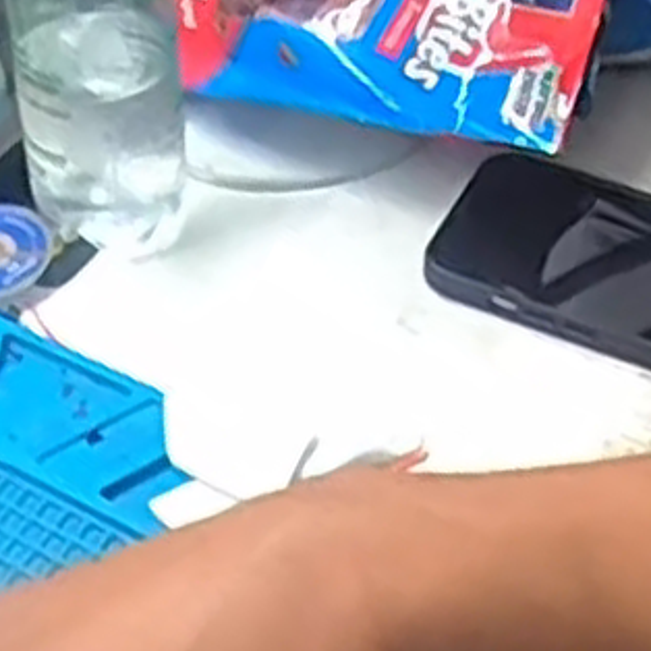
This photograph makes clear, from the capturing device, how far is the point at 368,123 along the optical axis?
1.730 feet

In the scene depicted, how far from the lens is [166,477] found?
1.441 feet

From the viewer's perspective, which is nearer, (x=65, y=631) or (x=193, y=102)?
(x=65, y=631)

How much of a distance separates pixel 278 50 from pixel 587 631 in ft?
1.003

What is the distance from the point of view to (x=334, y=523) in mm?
300

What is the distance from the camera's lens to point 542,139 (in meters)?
0.496

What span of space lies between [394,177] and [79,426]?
16.4 centimetres

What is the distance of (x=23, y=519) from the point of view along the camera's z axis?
0.428m

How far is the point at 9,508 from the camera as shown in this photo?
431 millimetres

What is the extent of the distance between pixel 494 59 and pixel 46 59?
0.168m

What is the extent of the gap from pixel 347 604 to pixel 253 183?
288 mm

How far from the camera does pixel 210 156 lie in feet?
1.811

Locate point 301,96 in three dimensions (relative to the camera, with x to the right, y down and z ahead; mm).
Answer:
(-9, -90, 542)

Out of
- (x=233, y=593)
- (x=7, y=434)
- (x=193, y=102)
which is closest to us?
(x=233, y=593)

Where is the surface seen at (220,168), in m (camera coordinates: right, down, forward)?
(-0.042, -0.062, 0.549)

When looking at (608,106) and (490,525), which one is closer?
(490,525)

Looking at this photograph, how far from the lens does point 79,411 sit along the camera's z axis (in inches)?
18.10

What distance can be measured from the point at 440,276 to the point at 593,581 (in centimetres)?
20.6

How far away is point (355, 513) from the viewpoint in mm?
303

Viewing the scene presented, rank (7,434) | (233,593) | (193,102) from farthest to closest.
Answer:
(193,102), (7,434), (233,593)

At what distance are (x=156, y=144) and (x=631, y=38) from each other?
0.679ft

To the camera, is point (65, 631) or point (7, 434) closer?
point (65, 631)

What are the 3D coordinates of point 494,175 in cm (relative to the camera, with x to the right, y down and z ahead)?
(6.3, -5.7, 52.4)
